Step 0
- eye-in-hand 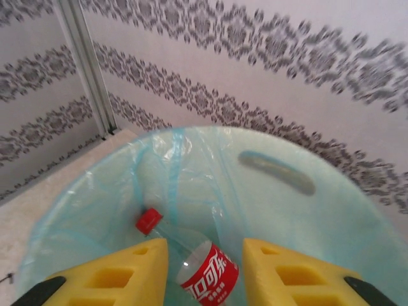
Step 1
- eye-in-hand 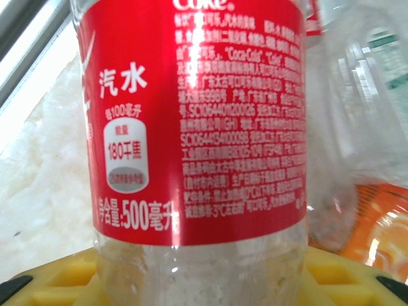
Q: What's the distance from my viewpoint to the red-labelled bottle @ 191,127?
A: 5.5 cm.
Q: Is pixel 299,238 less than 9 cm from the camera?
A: yep
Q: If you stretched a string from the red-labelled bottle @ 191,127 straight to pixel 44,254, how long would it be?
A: Just about 13.9 cm.
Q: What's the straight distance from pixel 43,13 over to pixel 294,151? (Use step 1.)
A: About 15.6 cm apart.
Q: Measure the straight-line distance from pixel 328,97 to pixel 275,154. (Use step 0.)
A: Looks like 12.4 cm.
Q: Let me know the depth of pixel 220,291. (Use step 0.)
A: I'd estimate 27.3 cm.
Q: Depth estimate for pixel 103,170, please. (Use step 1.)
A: The depth is 6.2 cm.
